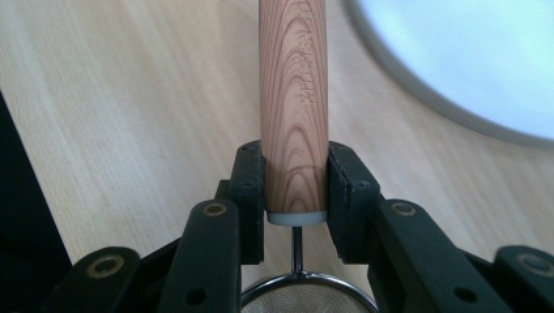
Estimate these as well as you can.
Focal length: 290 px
**is the camera less than 30 centimetres away from the surface at [42, 227]
Reply YES or NO.**
YES

**What's the depth to the handle?**
~9.1 centimetres

**Distance, the surface at [405, 86] to the surface at [325, 123]?**
~6.2 centimetres

